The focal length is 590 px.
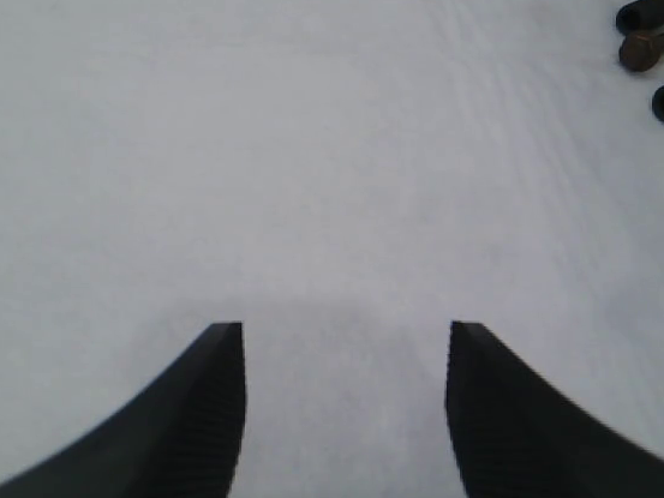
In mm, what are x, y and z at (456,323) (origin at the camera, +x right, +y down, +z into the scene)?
(24, 14, 116)

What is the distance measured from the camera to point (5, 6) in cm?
26.7

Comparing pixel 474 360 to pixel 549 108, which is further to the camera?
pixel 549 108

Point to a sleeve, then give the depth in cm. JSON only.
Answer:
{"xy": [648, 9], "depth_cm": 30.5}

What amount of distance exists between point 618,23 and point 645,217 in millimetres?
130

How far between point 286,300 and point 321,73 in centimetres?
11.8

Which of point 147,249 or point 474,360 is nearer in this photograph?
point 474,360

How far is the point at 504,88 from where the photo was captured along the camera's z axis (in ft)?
0.924

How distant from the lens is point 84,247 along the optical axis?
0.208m

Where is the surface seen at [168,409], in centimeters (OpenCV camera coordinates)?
(-2.3, 2.2, 8.5)

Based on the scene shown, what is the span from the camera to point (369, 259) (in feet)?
0.723

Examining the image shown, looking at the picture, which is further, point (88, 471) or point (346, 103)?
point (346, 103)

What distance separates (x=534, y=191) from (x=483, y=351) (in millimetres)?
164

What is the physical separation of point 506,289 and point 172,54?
0.579 feet

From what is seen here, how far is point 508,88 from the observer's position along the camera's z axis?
28.2 centimetres

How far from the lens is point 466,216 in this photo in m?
0.237

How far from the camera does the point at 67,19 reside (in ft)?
0.877

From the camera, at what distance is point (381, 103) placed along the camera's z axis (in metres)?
0.265
